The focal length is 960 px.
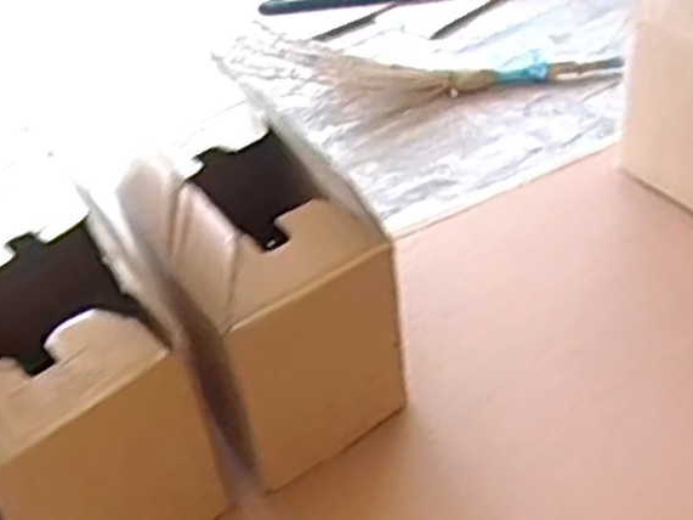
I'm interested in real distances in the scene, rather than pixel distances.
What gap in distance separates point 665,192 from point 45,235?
21.95 inches

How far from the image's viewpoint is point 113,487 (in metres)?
0.58

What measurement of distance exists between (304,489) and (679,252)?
1.316ft

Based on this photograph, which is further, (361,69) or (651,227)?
(361,69)

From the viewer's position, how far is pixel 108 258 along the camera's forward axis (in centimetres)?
54.3

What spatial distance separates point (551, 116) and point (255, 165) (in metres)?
1.81

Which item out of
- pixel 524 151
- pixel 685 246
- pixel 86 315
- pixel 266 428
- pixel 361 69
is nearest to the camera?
pixel 86 315

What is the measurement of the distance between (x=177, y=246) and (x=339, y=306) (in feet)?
0.37

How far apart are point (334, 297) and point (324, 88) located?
196.3 centimetres

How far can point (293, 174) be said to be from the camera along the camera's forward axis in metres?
0.72

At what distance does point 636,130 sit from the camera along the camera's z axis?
887 mm

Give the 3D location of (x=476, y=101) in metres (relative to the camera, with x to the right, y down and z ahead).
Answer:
(0.336, -0.410, 2.480)

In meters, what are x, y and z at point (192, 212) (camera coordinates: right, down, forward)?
(-0.095, -0.030, 0.588)

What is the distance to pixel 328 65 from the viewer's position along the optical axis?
8.844 ft

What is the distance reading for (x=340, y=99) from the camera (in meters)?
2.54

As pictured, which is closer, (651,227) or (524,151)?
(651,227)

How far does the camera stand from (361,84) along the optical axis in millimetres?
2566

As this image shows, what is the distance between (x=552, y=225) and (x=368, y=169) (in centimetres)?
147.3

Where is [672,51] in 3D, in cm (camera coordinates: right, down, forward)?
(27.1, -17.3, 80.1)

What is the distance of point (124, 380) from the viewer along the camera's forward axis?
54.7 centimetres

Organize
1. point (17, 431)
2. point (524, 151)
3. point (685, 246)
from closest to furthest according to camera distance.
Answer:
1. point (17, 431)
2. point (685, 246)
3. point (524, 151)

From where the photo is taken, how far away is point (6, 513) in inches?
21.14

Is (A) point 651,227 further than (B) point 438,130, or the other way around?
(B) point 438,130
